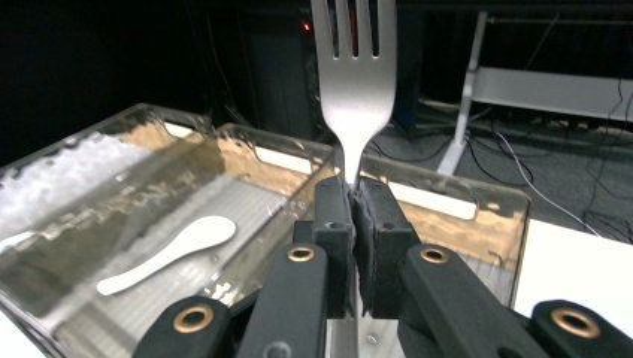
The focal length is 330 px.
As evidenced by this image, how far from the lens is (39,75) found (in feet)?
1.77

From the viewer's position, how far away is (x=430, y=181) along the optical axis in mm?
287

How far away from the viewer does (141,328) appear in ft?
0.89

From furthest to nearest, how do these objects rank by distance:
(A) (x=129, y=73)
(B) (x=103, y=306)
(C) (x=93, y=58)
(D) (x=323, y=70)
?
1. (A) (x=129, y=73)
2. (C) (x=93, y=58)
3. (B) (x=103, y=306)
4. (D) (x=323, y=70)

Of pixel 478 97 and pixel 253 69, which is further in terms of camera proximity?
pixel 478 97

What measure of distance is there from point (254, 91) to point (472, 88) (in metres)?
1.06

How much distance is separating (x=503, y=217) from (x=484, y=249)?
40mm

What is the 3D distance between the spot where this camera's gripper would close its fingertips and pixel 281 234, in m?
0.15

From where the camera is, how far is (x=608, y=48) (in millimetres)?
1295

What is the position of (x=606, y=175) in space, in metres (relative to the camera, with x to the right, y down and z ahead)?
(1.131, -0.014, 1.254)

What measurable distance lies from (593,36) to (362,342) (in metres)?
1.67

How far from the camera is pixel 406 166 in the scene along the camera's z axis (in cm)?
29.2

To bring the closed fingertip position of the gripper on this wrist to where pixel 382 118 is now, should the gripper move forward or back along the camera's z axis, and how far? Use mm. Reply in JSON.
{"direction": "back", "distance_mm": 26}

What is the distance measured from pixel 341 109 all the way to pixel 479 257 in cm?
26.4

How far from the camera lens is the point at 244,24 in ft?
2.42

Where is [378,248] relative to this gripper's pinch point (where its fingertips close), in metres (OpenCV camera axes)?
(0.005, 0.009, -0.038)

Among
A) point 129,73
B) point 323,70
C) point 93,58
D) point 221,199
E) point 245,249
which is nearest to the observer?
point 323,70

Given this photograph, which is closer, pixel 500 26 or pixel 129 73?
pixel 129 73

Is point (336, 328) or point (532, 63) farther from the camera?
point (532, 63)

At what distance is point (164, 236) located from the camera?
357 mm

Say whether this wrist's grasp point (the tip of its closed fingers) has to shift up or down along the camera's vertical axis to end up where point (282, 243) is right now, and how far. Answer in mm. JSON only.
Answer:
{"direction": "down", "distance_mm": 44}

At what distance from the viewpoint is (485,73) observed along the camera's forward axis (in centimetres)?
141.3

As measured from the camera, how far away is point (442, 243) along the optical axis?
30.9cm

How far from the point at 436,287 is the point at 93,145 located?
1.640 ft

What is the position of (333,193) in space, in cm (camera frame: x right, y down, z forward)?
(0.5, 0.4, 8.9)

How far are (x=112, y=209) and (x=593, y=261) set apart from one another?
44.5 cm

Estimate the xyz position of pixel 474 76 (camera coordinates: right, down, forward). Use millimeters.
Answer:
(683, -442, 1398)
